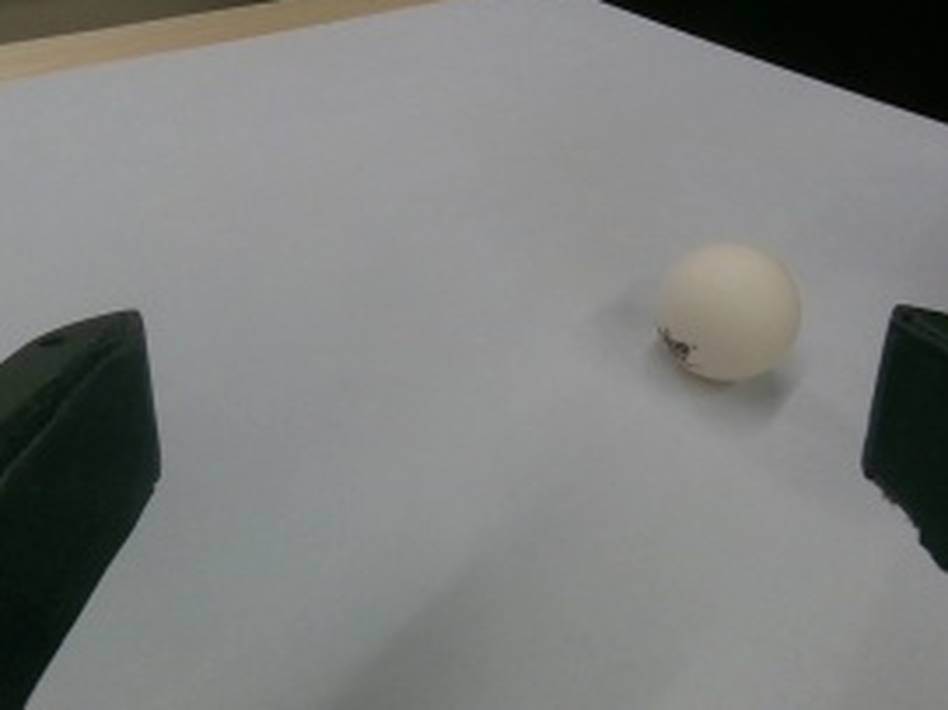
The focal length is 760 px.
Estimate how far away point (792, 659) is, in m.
0.160
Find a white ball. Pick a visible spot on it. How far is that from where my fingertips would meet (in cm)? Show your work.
Where the fingertips would meet: pixel (498, 341), depth ~ 11.4 cm
White ball: pixel (729, 295), depth ~ 20.6 cm
Ahead = object depth - fingertip depth = 20.6 - 11.4 = 9.2 cm
Right of the fingertips ~ 7.0 cm
Down from the fingertips ~ -0.6 cm
Straight-line distance = sqrt(ahead**2 + right**2 + down**2) = sqrt(9.2**2 + 7.0**2 + (-0.6)**2) = 11.6 cm
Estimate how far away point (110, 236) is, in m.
0.253
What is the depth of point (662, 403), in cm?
21.8
